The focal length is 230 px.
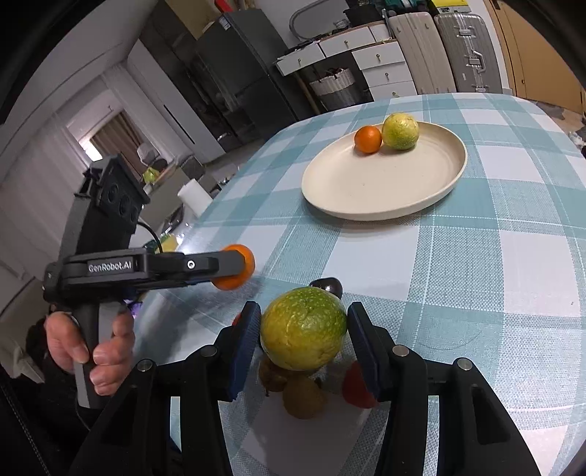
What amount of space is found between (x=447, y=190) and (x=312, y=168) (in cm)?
18.0

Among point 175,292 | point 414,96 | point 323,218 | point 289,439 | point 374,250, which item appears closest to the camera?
point 289,439

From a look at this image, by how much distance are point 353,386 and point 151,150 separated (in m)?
4.28

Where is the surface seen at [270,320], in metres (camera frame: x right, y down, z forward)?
(-0.017, 0.035, 0.112)

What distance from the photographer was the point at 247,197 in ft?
1.28

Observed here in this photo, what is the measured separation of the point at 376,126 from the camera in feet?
0.96

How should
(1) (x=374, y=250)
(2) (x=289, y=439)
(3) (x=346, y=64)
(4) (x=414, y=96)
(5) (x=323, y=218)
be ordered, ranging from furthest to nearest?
(3) (x=346, y=64) → (4) (x=414, y=96) → (5) (x=323, y=218) → (1) (x=374, y=250) → (2) (x=289, y=439)

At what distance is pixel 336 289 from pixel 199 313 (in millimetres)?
180

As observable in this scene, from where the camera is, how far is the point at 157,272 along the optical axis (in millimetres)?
112

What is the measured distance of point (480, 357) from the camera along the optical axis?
98 mm

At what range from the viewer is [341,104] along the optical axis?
1.57 m

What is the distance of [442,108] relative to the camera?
0.30 meters

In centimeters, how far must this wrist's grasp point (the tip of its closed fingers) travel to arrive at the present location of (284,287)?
8.7

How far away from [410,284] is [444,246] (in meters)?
0.05

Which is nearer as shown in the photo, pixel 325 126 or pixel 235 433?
pixel 235 433

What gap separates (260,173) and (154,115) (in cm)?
351.1

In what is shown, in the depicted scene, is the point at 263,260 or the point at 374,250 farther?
the point at 263,260

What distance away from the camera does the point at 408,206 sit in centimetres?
17.1

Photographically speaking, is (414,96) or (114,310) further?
(414,96)

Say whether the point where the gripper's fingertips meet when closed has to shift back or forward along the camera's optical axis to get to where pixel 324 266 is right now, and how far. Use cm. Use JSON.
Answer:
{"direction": "forward", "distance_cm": 7.9}

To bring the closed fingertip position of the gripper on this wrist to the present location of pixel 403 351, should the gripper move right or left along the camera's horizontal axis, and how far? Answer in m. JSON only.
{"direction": "right", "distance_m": 0.037}

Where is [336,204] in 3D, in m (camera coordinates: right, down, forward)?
(0.037, -0.054, 0.244)

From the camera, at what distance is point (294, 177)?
35.6 cm

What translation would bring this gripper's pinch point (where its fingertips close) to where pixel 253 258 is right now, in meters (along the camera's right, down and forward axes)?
(-0.040, -0.033, 0.041)

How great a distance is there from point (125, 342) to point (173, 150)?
368.9 centimetres

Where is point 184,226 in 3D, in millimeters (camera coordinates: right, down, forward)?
(-461, -106, 777)

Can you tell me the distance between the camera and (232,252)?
6.14 inches
